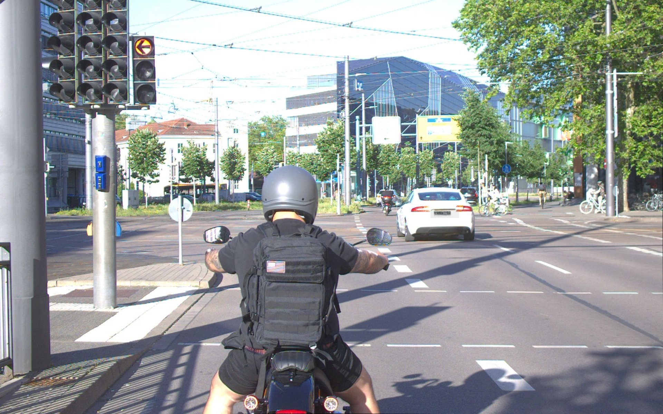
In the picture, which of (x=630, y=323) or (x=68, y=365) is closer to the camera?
(x=68, y=365)

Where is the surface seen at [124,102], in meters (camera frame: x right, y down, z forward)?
(-2.38, -1.16, 13.76)

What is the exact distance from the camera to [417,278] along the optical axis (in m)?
19.4

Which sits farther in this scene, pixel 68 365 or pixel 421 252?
pixel 421 252

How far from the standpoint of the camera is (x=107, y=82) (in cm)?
1372

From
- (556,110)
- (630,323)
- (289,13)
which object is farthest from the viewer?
(556,110)

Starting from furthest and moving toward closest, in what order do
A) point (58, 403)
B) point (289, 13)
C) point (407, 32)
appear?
point (407, 32), point (289, 13), point (58, 403)

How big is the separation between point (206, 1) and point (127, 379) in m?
17.2

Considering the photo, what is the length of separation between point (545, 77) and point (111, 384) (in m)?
66.4

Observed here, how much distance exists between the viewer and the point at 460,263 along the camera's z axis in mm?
22500

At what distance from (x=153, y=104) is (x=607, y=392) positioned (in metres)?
6.90

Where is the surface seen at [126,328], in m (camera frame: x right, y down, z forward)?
(-2.12, 1.30, 12.35)

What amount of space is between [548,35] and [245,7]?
34.5 m

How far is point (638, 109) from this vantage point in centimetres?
6588

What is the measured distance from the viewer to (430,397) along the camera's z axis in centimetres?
861

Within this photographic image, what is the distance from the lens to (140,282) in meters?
17.1

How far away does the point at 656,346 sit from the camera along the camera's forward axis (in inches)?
453

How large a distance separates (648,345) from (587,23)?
52.9 meters

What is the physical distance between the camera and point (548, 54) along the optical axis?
6525 centimetres

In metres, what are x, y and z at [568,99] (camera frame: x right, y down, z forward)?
(13.20, -5.68, 65.24)

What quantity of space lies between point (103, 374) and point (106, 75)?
579 cm

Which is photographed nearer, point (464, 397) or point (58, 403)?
point (58, 403)

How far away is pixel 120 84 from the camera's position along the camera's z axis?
13.7m
